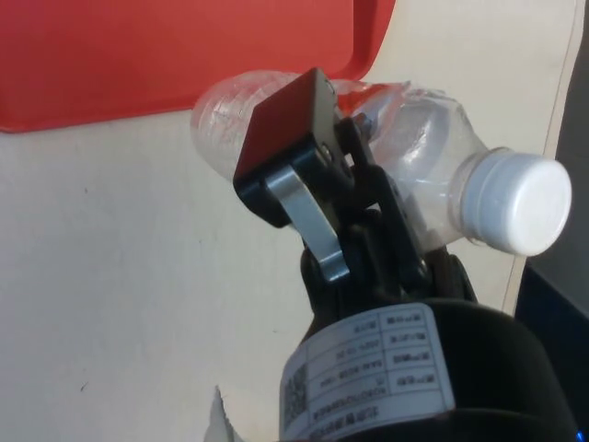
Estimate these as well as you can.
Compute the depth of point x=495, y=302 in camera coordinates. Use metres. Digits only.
0.762
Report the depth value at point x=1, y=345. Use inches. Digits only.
23.1
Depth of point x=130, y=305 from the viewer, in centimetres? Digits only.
60.8
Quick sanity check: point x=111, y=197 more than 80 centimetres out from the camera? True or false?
False
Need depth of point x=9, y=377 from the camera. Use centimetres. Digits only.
60.9
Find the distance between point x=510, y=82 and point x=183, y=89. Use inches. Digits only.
13.6
